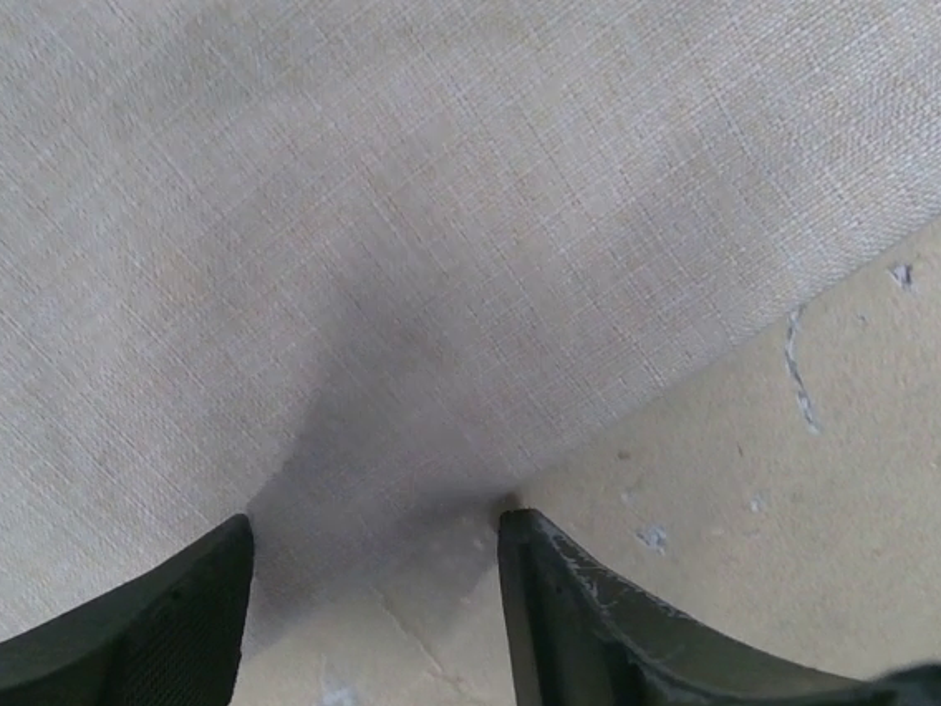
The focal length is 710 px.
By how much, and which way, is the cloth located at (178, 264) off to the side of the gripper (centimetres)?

3.7 to the left

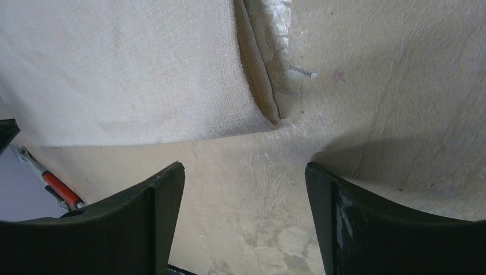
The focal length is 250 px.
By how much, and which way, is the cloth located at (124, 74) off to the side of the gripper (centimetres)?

9.9 to the left

